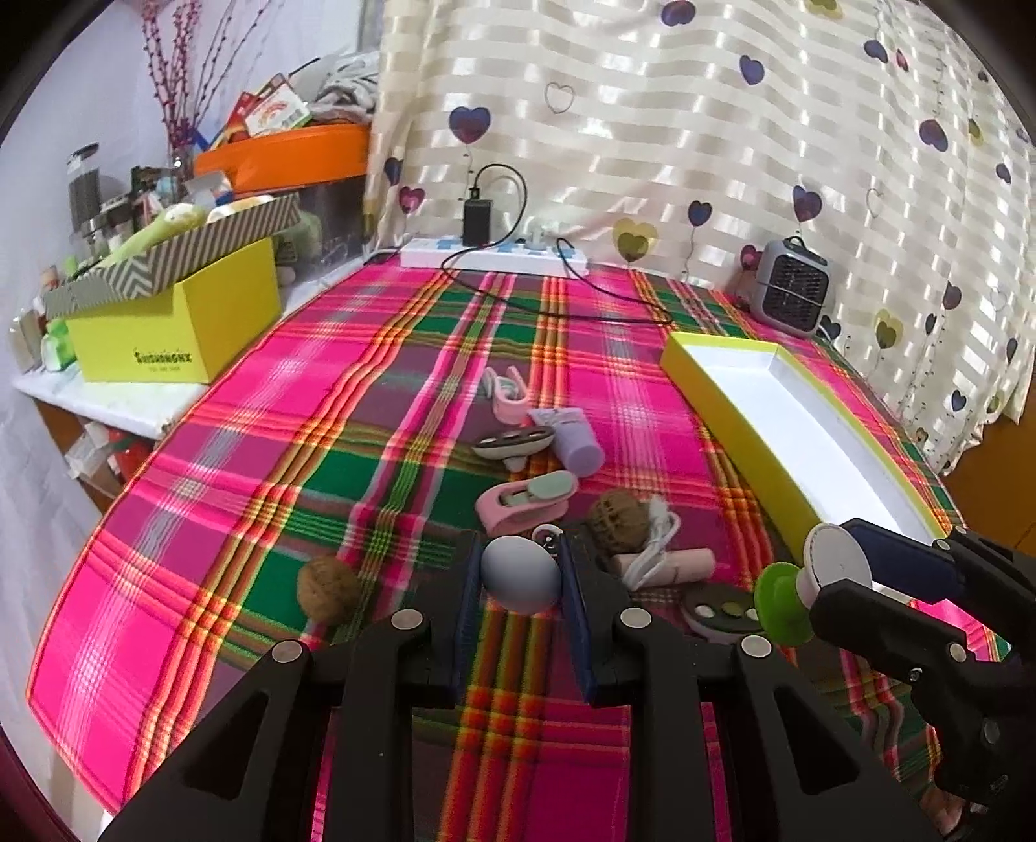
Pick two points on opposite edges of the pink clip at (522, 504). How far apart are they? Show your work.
Real size ≈ 5.0 cm
Endpoints: (480, 518), (577, 486)
Size in the image = sqrt((577 - 480)^2 + (518 - 486)^2) = 102 px
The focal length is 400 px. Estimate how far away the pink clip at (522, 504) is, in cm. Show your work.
Distance from the camera = focal length * real size / size in the image = 400 * 5.0 / 102 = 19.6 cm
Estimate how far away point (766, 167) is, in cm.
41.2
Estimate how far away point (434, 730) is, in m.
0.12
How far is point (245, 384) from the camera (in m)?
0.27
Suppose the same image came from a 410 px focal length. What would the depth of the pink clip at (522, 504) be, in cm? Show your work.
Distance from the camera = focal length * real size / size in the image = 410 * 5.0 / 102 = 20.1 cm
